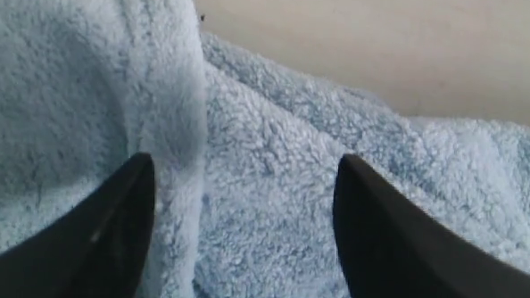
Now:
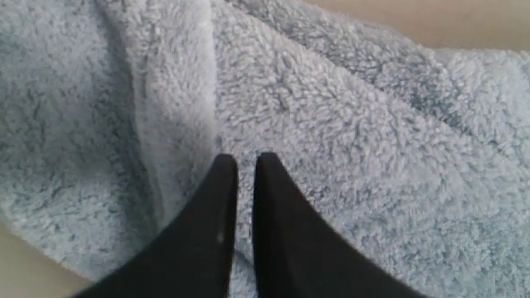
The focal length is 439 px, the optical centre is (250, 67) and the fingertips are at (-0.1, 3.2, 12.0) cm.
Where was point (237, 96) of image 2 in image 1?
[226, 160]
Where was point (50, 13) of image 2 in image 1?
[55, 81]
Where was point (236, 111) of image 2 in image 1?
[224, 173]
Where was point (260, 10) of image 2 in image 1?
[250, 76]
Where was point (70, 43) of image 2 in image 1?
[71, 108]
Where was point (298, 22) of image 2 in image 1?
[285, 89]
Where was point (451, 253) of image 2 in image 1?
out of view
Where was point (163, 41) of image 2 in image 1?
[159, 109]
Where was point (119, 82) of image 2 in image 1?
[114, 145]
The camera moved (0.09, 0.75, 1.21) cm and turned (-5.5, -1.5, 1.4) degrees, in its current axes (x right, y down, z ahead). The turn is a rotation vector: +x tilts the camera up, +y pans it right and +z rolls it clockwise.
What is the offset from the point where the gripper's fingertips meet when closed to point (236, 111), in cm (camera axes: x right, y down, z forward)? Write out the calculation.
In image 1: (224, 173)
Lens distortion: small
Without the rotation = (224, 173) rotated by (5.5, 1.5, -1.4) degrees = (238, 130)
Disparity in y = 130 - 111 = 19 px
Pixels from centre = 130 - 67 = 63 px
Depth = (focal length * move down - pixels from centre * move ahead) / disparity = (439 * 0.75 - 63 * 1.21) / 19 = (329.25 - 76.23) / 19 = 253.02 / 19 = 13.3 cm
Right of the camera = (x - centre x) * depth / focal length = (236 - 250) * 13.3 / 439 = -0.4 cm
Down from the camera = (y - centre y) * depth / focal length = (111 - 67) * 13.3 / 439 = 1.3 cm
From the fingertips = (right, down, depth) - fingertips = (-0.4, 1.3, 13.3) - (-0.1, 3.2, 12.0) = (-0.3, -1.9, 1.3) cm
Between the fingers? no
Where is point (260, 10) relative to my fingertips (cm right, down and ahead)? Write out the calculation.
In image 1: (250, 76)
Lens distortion: small
Without the rotation = (250, 76) rotated by (5.5, 1.5, -1.4) degrees = (261, 34)
Disparity in y = 34 - 10 = 24 px
Pixels from centre = 34 - 67 = -33 px
Depth = (focal length * move down - pixels from centre * move ahead) / disparity = (439 * 0.75 - (-33) * 1.21) / 24 = (329.25 - (-39.93)) / 24 = 369.18 / 24 = 15.4 cm
Right of the camera = (x - centre x) * depth / focal length = (260 - 250) * 15.4 / 439 = 0.4 cm
Down from the camera = (y - centre y) * depth / focal length = (10 - 67) * 15.4 / 439 = -2.0 cm
From the fingertips = (right, down, depth) - fingertips = (0.4, -2.0, 15.4) - (-0.1, 3.2, 12.0) = (0.5, -5.2, 3.4) cm
Between the fingers? no
